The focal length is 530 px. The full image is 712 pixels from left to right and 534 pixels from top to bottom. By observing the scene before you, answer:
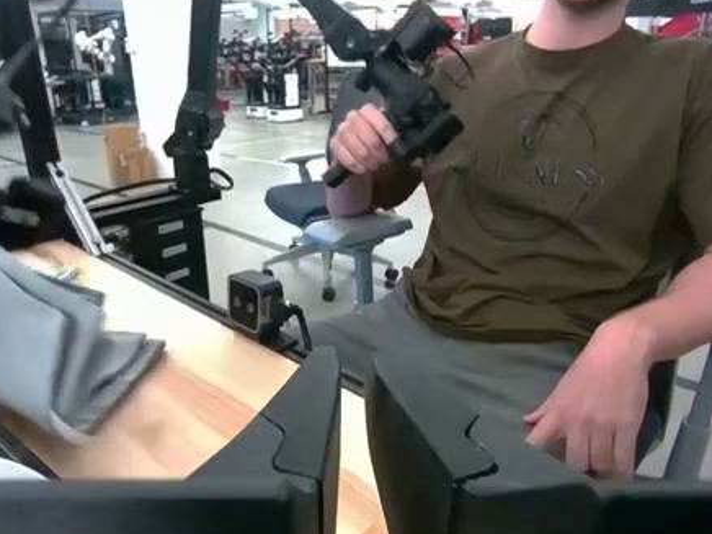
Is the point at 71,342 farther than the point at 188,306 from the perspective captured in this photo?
No

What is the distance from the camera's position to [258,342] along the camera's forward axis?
47.7 cm

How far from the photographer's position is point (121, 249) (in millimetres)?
787

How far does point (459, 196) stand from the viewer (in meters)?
0.678

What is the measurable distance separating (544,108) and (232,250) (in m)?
2.119

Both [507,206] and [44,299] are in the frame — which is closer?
[44,299]

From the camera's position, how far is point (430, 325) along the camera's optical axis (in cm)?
70.6

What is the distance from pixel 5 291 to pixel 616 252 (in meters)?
0.588

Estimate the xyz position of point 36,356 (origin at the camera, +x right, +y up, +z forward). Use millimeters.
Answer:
(-216, -61, 335)

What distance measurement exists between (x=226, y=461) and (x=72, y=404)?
1.146 feet

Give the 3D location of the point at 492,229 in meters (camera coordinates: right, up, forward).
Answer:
(0.163, 0.045, 0.659)

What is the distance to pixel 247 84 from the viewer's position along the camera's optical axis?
4362 millimetres

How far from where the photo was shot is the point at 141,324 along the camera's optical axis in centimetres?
50.1

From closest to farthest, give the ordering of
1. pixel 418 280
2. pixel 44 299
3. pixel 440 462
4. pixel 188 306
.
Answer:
pixel 440 462 < pixel 44 299 < pixel 188 306 < pixel 418 280

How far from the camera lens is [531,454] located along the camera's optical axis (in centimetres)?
6.6

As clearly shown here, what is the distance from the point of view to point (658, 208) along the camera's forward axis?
0.593 meters

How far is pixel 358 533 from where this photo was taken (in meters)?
0.275

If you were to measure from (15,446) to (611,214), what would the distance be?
0.591m

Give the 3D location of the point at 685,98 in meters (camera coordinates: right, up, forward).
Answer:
(0.324, 0.167, 0.559)

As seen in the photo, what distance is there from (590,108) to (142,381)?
525mm

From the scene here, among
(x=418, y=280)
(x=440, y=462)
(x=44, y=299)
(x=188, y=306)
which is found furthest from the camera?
(x=418, y=280)

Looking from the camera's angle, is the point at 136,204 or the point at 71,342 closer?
the point at 71,342

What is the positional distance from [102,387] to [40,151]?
1.488 feet
